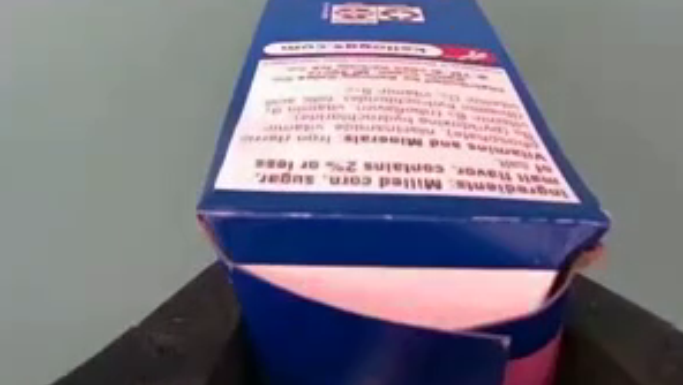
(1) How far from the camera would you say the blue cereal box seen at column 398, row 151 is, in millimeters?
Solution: ~81 mm
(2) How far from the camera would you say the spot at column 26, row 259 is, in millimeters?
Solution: ~228 mm
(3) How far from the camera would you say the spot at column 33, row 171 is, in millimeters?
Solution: ~219 mm
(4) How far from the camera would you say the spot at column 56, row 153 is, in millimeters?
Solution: ~217 mm
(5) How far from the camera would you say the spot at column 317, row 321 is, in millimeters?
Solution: ~70 mm
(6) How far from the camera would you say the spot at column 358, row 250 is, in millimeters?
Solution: ~71 mm
